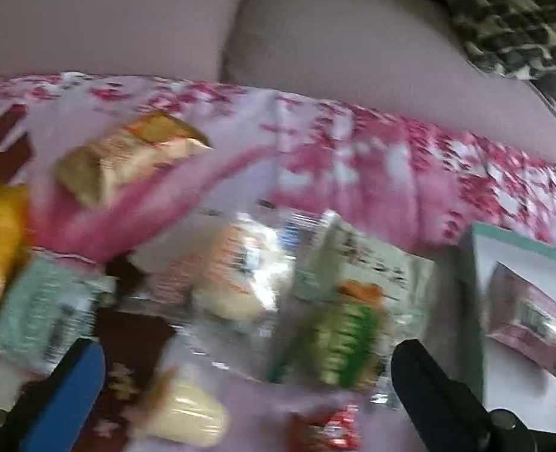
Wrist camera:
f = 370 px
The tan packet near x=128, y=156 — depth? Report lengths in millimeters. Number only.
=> 223
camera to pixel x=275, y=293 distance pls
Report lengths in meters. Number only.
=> 0.198
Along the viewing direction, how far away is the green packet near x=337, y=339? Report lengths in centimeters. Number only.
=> 18.3
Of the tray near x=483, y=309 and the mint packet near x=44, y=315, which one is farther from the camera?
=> tray
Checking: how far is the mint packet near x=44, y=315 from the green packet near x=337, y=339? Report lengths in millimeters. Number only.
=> 157
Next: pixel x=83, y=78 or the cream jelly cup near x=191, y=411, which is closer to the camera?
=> cream jelly cup near x=191, y=411
